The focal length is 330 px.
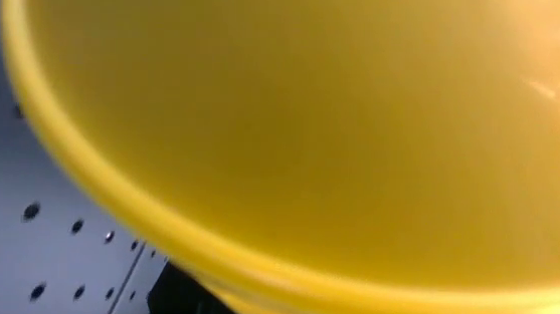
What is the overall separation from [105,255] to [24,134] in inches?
2.93

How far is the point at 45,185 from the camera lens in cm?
11.2

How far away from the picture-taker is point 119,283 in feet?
0.552

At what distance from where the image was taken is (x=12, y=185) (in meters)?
0.101

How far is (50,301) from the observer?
128mm

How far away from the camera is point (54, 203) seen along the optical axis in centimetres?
11.8

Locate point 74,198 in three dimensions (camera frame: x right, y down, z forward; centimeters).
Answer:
(-7.7, 1.6, 12.6)

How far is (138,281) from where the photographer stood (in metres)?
0.186

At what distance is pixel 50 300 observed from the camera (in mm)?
128

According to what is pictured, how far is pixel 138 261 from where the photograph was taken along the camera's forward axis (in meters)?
0.180

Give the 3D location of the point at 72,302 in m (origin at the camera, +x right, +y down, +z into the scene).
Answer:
(-0.087, 0.061, 0.140)

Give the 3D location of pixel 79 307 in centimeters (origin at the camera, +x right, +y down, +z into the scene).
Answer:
(-8.7, 6.6, 14.6)

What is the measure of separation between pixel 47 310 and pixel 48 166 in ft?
0.196

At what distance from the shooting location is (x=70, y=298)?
13.9cm
